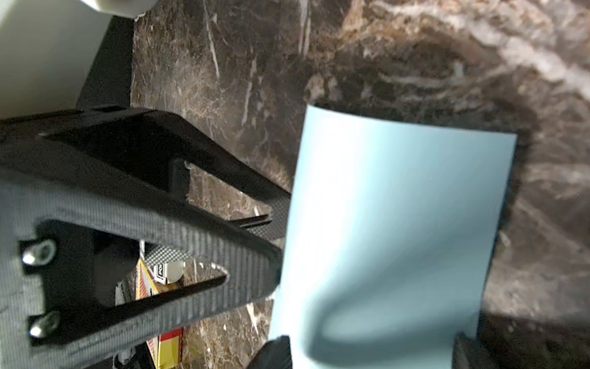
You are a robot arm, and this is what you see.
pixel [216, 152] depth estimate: 15.2 cm.
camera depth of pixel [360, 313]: 10.0 cm.
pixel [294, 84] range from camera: 17.0 cm.
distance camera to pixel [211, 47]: 26.7 cm.
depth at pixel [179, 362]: 35.3 cm.
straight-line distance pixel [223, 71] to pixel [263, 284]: 16.9 cm.
